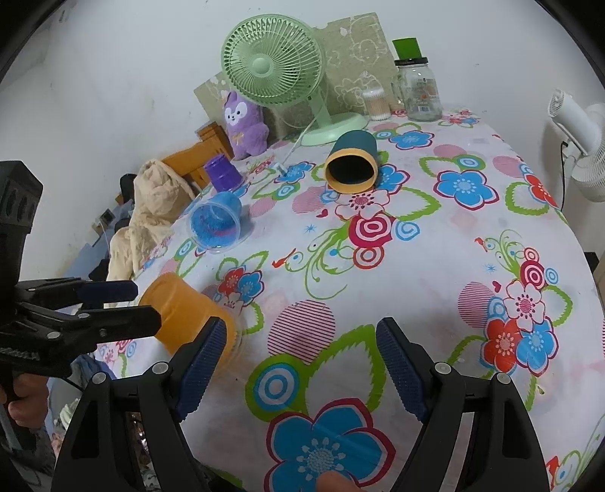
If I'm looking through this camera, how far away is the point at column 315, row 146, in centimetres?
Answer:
46.5 centimetres.
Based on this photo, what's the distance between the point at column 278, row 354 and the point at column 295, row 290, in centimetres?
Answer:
6.2 centimetres.
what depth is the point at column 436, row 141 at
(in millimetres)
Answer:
302 millimetres.
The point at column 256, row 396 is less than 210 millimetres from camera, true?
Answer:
Yes.
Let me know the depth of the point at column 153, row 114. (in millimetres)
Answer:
641 millimetres.
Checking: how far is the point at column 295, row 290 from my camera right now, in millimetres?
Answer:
214 millimetres.
